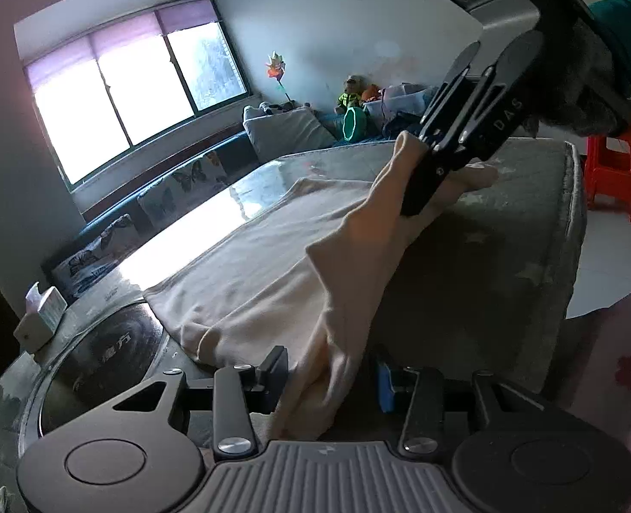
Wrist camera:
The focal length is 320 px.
Is point column 557, row 337 or point column 533, row 288 the nearer one?
Answer:
Point column 557, row 337
Find the distance between point column 298, row 105 and the camera.
Answer:
~2739 millimeters
Depth of point column 306, row 29 from the viewer?
Answer:
~2143 millimeters
What's the depth of point column 315, row 87 in this frame?
Answer:
~2488 millimeters
Which lies at the greater depth: point column 104, row 359 or point column 294, row 293?
Answer:
Point column 104, row 359
